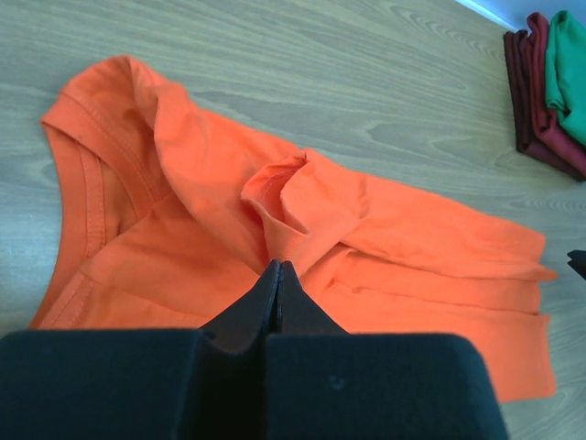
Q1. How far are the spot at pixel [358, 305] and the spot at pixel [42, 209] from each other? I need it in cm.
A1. 26.9 cm

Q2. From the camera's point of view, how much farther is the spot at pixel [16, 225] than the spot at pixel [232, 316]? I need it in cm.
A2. 13.8 cm

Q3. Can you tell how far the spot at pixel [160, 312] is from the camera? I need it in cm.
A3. 25.0 cm

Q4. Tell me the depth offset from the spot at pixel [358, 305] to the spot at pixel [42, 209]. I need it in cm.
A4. -11.2 cm

